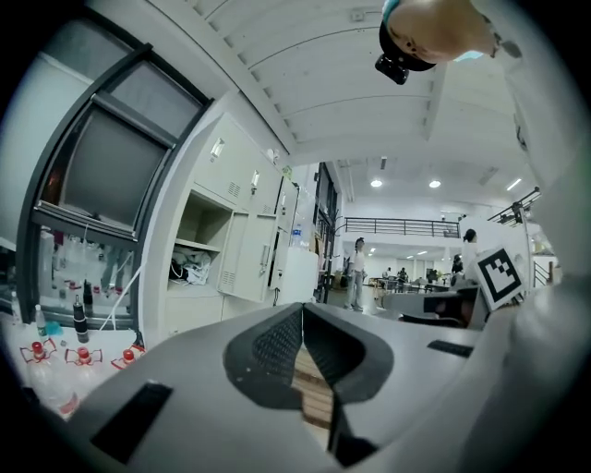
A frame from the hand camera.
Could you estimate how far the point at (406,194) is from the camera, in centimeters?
Its depth is about 503.5 centimeters.
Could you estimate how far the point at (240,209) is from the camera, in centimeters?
Its depth is about 72.6 centimeters.
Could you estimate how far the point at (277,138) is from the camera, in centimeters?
Its depth is about 165.0 centimeters.
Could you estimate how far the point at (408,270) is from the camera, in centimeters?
Its depth is about 470.4 centimeters.
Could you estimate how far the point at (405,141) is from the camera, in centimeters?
Its depth is about 125.9 centimeters.
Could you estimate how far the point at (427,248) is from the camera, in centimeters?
Its depth is about 441.5 centimeters.
